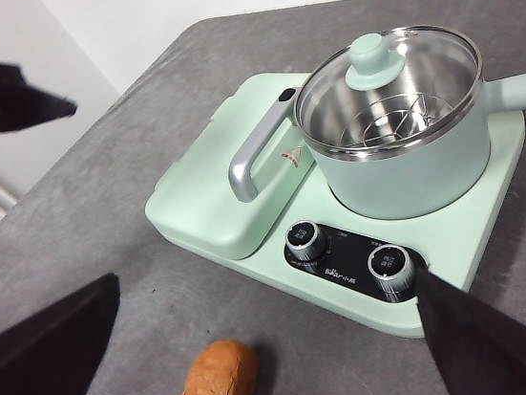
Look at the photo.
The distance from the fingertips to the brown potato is twenty-eight centimetres.
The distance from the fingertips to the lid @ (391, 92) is twenty-eight centimetres.
